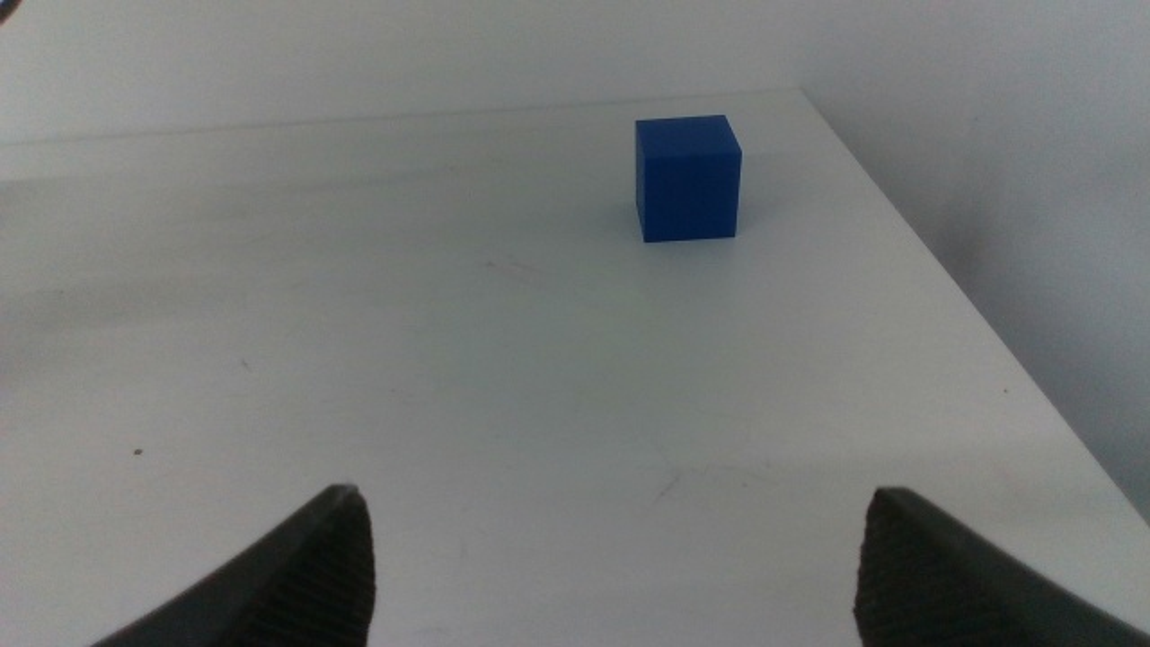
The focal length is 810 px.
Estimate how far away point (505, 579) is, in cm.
27.3
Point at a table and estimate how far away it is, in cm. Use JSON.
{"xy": [450, 360], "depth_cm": 37.4}
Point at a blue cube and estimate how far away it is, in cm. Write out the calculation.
Pixel: (689, 177)
Opposite edges: (689, 117), (689, 239)
Span in pixels = 239 − 117 = 122 px
True span ≈ 6.9 cm
Distance = focal length × true span ÷ span in pixels = 810 × 6.9 ÷ 122 = 45.8 cm
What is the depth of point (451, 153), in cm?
56.7
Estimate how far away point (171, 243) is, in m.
0.48
